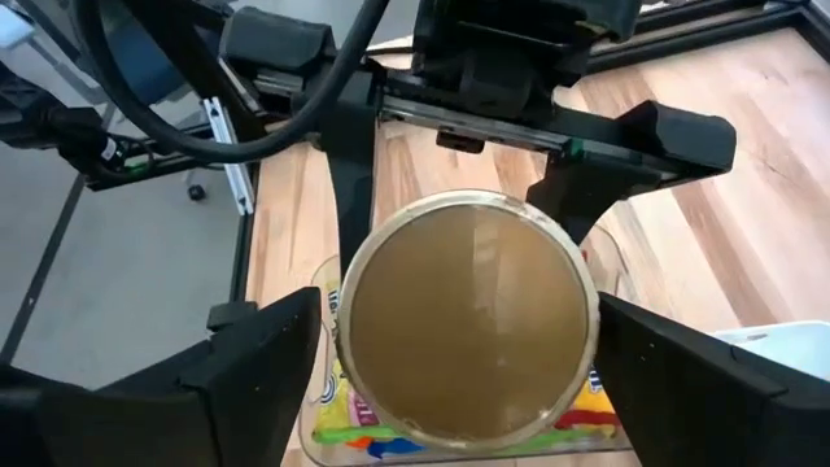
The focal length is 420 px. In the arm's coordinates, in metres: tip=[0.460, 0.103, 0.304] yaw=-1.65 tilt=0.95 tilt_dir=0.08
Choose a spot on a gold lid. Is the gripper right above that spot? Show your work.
Gold lid: at (468, 315)
Spot straight below the gripper: (456, 307)
Offset right in the image ≈ 0.004 m
Offset up in the image ≈ -0.008 m
Image right, in the arm's axes = (cos(yaw), sin(yaw)) = (cos(-1.65), sin(-1.65)) = (-0.079, -0.997)
Image up, in the arm's axes = (-sin(yaw), cos(yaw)) = (0.997, -0.079)
Move = offset right * image right + offset up * image up = 0.004 * (-0.079, -0.997) + (-0.008) * (0.997, -0.079) = (-0.008, -0.003) m
Target = tip + move = (0.460, 0.103) + (-0.008, -0.003) = (0.452, 0.100) m
Length of the move = sqrt((-0.008)^2 + (-0.003)^2) = 0.009 m
Lined up (within 0.02 m)? 0.009 < 0.02, so yes
